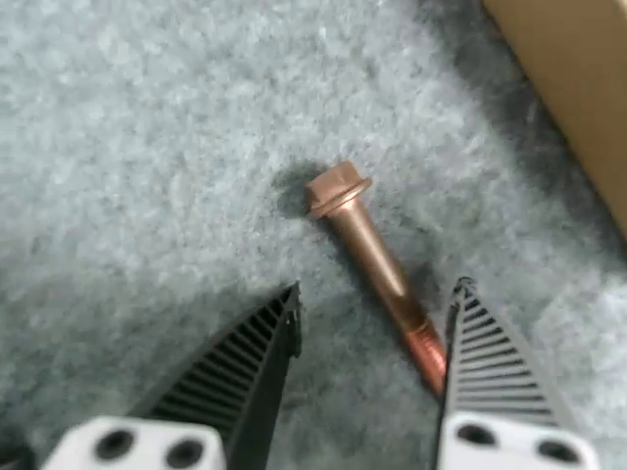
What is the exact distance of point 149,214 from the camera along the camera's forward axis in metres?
0.12

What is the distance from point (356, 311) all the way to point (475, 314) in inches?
1.35

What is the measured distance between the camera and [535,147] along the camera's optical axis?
13.3 centimetres

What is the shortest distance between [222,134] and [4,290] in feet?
0.23

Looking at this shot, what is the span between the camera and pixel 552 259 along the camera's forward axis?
13.2 cm

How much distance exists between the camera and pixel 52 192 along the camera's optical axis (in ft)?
0.39

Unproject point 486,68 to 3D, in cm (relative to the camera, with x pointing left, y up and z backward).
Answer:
(-5.2, 5.0, -13.4)

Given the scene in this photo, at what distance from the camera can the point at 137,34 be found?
0.12m

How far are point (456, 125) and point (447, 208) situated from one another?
0.03 meters

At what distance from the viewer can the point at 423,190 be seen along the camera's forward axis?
0.13 m

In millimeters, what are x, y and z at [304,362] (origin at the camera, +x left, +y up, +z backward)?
(3, -36, -122)

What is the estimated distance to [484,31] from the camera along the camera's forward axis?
0.440 ft

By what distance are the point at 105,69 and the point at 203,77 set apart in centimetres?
2.6

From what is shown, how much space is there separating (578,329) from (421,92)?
0.276ft

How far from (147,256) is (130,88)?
1.83 inches

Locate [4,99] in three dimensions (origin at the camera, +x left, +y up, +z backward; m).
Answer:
(0.083, 0.036, -0.118)

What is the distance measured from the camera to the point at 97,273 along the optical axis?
0.12m

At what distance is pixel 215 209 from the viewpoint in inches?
4.81
